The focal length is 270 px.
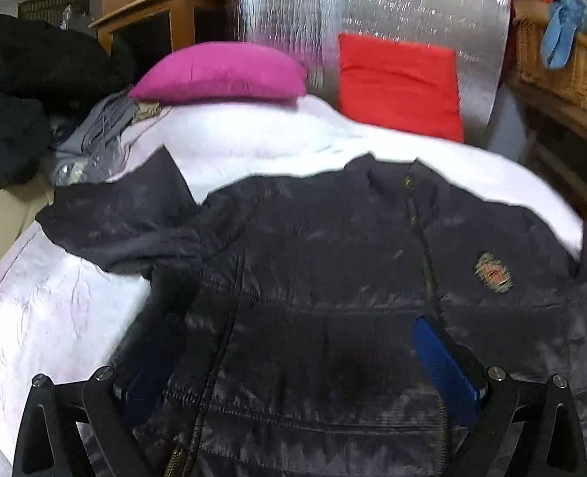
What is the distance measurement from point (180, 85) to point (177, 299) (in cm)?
45.0

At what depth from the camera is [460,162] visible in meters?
0.465

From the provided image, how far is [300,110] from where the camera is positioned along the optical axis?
0.493 meters

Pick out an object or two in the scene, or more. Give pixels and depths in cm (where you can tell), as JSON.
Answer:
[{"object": "red pillow", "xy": [399, 85], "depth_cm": 60.6}, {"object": "dark quilted jacket", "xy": [326, 289], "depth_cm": 21.7}, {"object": "white bed sheet", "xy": [52, 306]}, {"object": "pink pillow", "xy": [221, 72], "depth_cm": 42.3}, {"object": "silver foil panel", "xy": [369, 2]}]

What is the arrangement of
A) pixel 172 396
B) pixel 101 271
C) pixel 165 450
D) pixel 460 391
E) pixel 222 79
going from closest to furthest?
pixel 460 391 → pixel 165 450 → pixel 172 396 → pixel 101 271 → pixel 222 79

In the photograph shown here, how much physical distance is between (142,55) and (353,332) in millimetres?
906

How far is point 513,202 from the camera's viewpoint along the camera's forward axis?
1.212ft

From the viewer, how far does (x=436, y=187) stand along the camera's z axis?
33.2 centimetres

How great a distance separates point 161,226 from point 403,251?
242mm

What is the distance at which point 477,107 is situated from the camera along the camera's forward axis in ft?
2.210

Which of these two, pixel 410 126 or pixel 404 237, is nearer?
pixel 404 237

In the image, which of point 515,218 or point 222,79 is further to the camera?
point 222,79

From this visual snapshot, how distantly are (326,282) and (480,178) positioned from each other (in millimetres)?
422

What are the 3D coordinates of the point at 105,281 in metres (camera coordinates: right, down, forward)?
(-0.211, 0.048, 0.241)

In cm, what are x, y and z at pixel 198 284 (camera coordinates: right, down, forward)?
(-8.0, 3.8, 21.0)

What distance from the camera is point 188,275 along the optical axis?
21.4cm

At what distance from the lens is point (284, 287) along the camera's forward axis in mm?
218

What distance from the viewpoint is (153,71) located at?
431 mm
